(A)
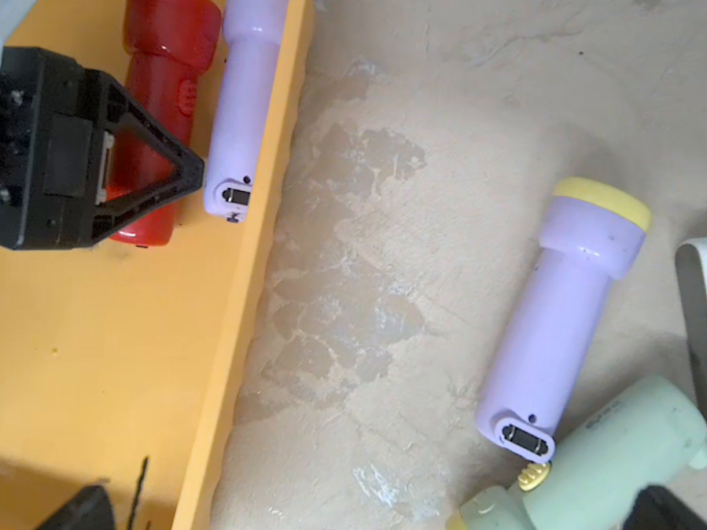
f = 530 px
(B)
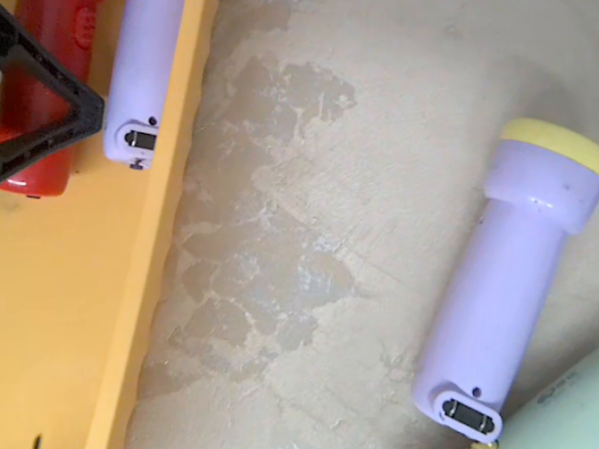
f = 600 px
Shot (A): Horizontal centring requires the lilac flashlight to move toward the left.
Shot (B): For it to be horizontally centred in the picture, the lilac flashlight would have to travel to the left.
